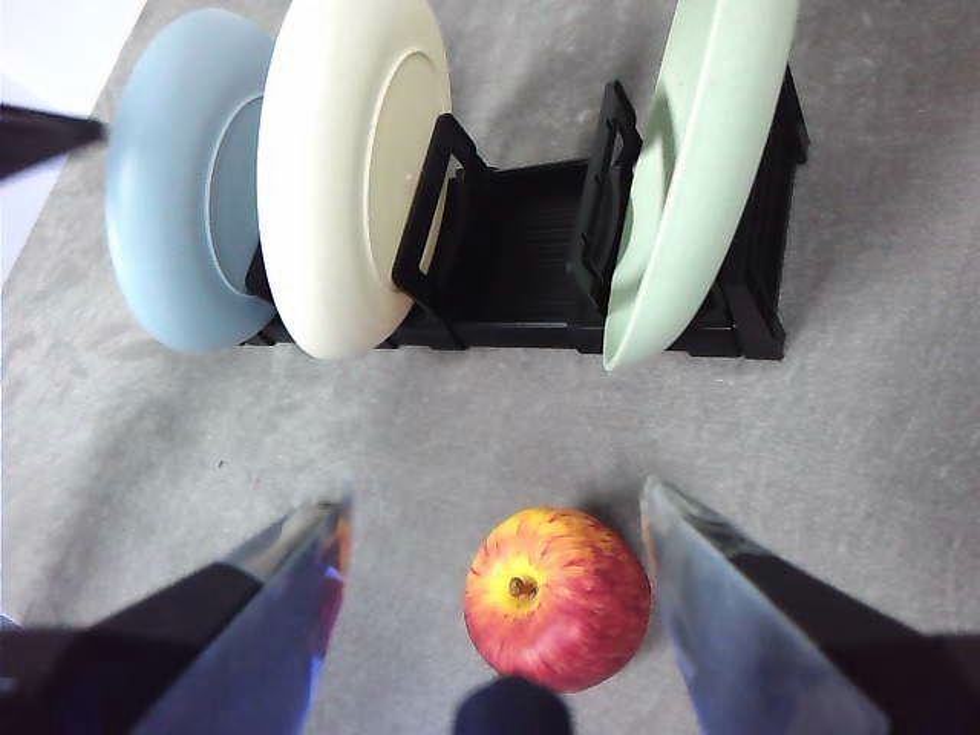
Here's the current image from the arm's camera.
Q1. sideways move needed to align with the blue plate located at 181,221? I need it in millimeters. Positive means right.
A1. -161

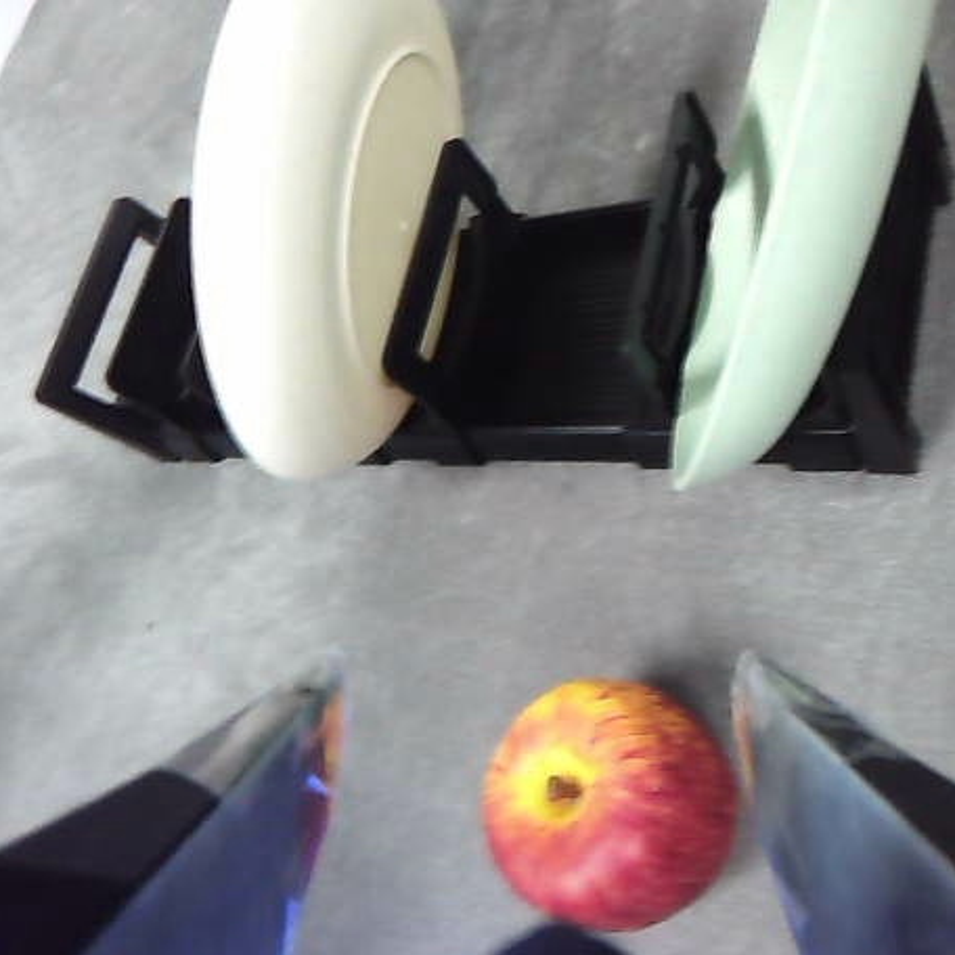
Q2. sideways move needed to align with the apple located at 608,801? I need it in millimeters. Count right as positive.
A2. 18

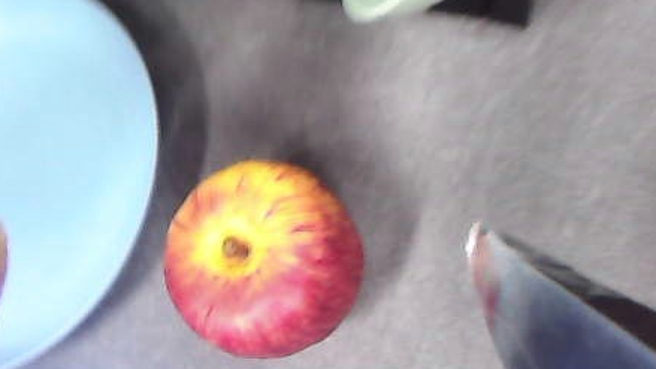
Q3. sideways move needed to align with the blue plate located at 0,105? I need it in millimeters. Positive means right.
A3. -128

